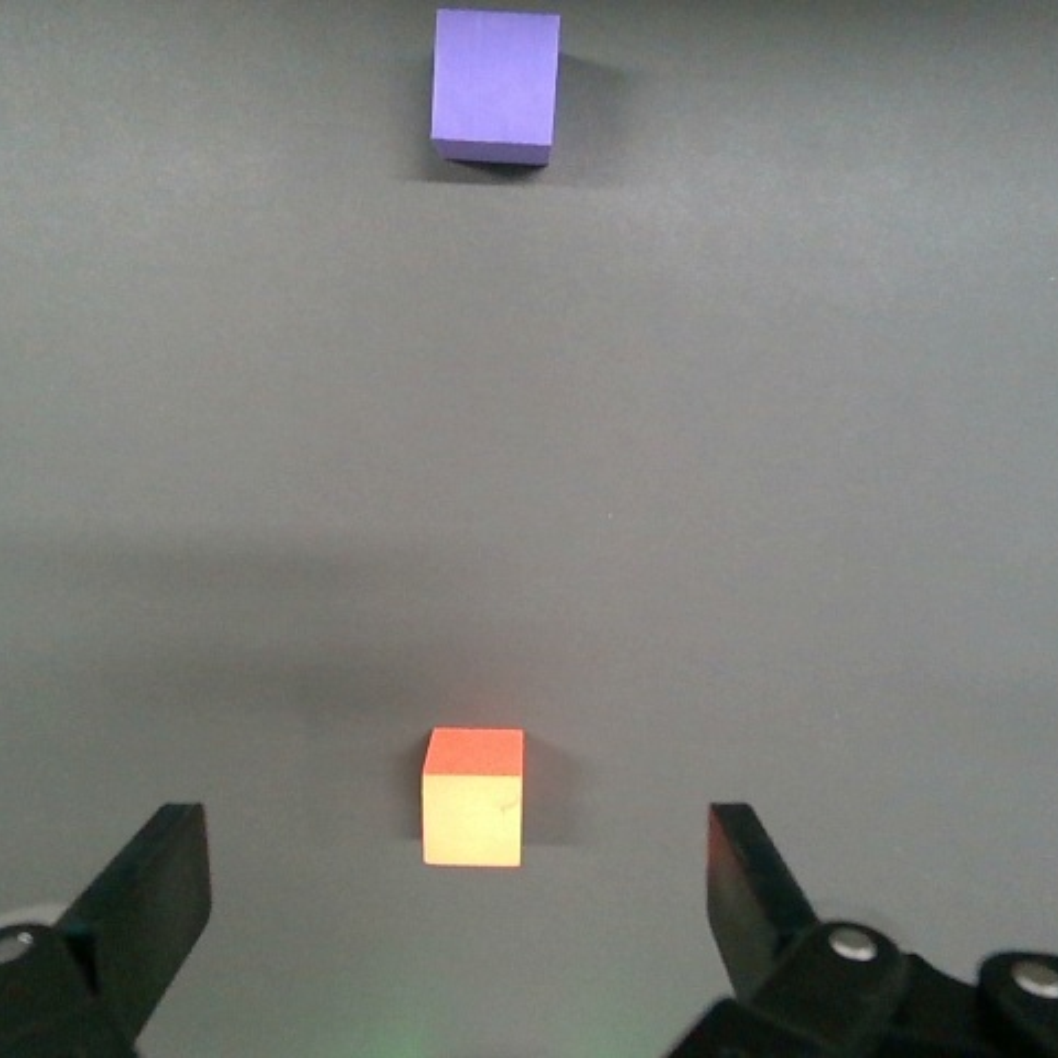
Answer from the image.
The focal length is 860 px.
> Tell me the distance from the viewpoint to the orange block located at (474, 765). (Unit: cm)
52.5
> teleop here, will the orange block located at (474, 765) fit between the pads at 9.5 cm open?
yes
